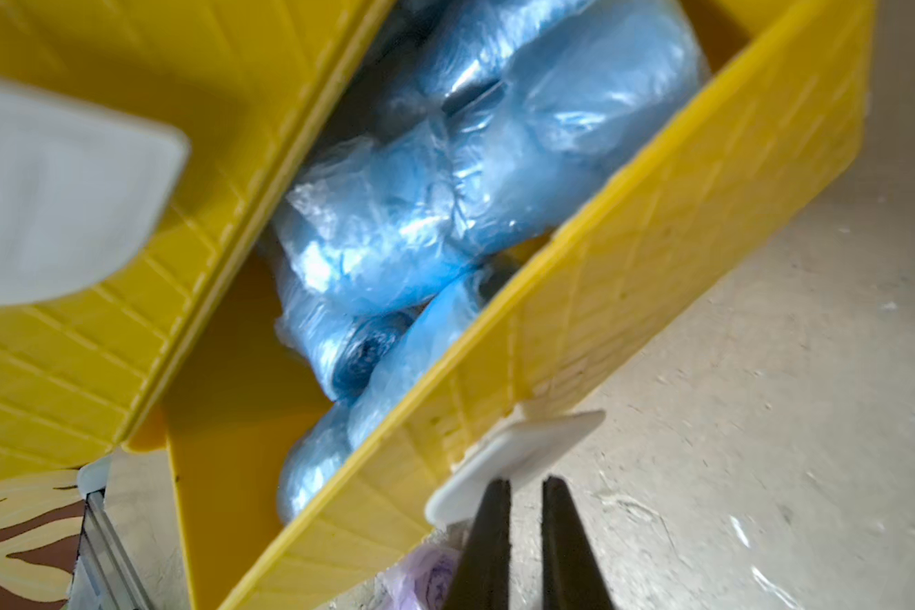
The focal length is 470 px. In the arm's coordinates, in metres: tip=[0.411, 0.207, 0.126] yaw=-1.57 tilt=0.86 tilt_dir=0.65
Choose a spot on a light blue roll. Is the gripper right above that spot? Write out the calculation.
Light blue roll: at (360, 222)
Going straight down, the gripper lands at: (688, 423)
Gap right in the image ≈ -0.033 m
Gap up in the image ≈ 0.055 m
Image right, in the arm's axes = (cos(yaw), sin(yaw)) = (cos(-1.57), sin(-1.57)) = (0.001, -1.000)
Image up, in the arm's axes = (-sin(yaw), cos(yaw)) = (1.000, 0.001)
Move = gap right × image right + gap up × image up = -0.033 × (0.001, -1.000) + 0.055 × (1.000, 0.001) = (0.055, 0.033) m
Goal = tip + move = (0.411, 0.207) + (0.055, 0.033) = (0.466, 0.240) m
Length of the move = √(0.055² + 0.033²) = 0.064 m
Lined up (within 0.02 m)? 0.064 ≥ 0.02, so no
